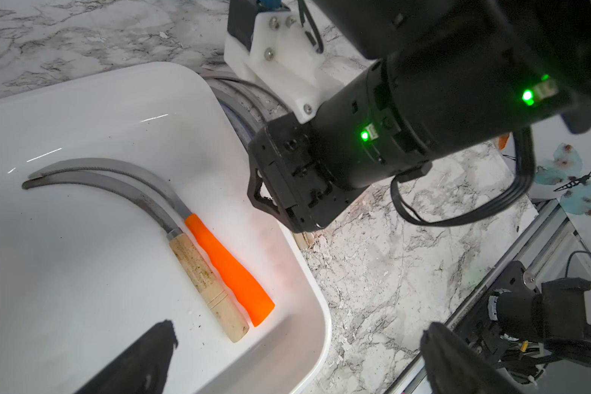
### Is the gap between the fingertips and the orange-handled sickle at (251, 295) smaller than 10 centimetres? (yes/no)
No.

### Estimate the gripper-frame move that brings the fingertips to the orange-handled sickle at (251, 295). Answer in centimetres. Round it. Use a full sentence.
Measured from the fingertips in the gripper's frame, the orange-handled sickle at (251, 295) lies 5 centimetres to the left, 15 centimetres down and 15 centimetres forward.

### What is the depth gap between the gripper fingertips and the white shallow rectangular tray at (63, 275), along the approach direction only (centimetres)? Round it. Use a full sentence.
In the gripper's forward direction, the gap from the tips to the white shallow rectangular tray at (63, 275) measures 13 centimetres.

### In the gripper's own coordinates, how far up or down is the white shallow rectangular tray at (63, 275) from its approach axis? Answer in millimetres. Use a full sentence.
The gripper's vertical error to the white shallow rectangular tray at (63, 275), expressed in its own frame, is 105 millimetres down.

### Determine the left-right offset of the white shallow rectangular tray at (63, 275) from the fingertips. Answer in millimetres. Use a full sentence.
Measured sideways from the fingers, the position of the white shallow rectangular tray at (63, 275) is 238 millimetres to the left.

